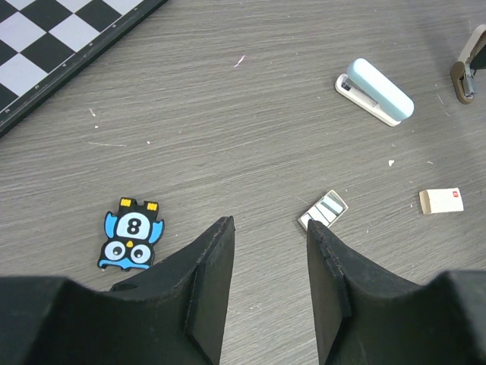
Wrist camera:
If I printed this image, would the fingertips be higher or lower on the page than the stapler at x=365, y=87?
In the image, the fingertips appear lower than the stapler at x=365, y=87.
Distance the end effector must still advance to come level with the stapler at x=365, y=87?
Something like 280 mm.
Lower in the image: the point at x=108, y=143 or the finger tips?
In the image, the finger tips appear lower than the point at x=108, y=143.
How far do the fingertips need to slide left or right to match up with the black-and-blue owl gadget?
Estimate: 134 mm left.
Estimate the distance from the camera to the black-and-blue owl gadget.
The camera is 314 mm from the black-and-blue owl gadget.
